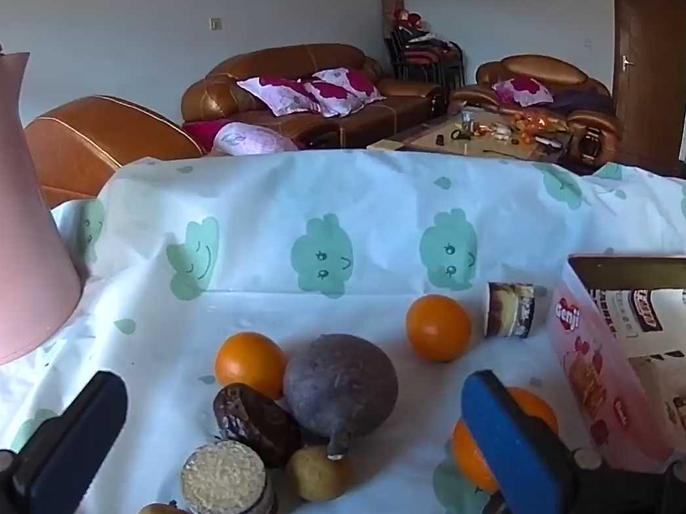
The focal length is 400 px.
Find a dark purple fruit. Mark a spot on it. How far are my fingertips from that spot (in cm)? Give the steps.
Where the fingertips would meet: pixel (292, 364), depth ≈ 13.1 cm
Dark purple fruit: pixel (339, 384), depth ≈ 15.4 cm
Forward = object depth − fingertip depth = 15.4 − 13.1 = 2.3 cm
Right of the fingertips ≈ 1.9 cm
Down from the fingertips ≈ 1.5 cm
Straight-line distance = √(forward² + right² + down²) = √(2.3² + 1.9² + 1.5²) = 3.3 cm
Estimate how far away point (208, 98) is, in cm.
234.4
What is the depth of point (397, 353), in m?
0.219
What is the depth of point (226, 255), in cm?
28.7
